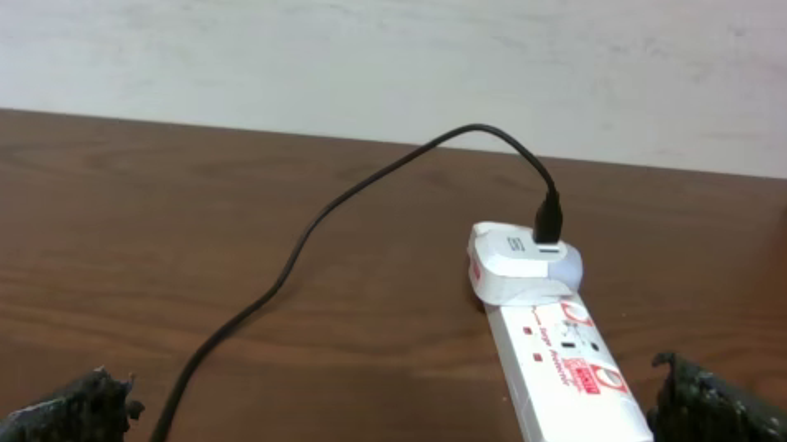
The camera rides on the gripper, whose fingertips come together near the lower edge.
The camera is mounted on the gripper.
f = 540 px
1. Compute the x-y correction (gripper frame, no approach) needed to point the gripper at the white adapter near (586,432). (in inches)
Right by 4.1 inches and down by 5.4 inches
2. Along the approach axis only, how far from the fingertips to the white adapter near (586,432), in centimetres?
Approx. 13.1 centimetres
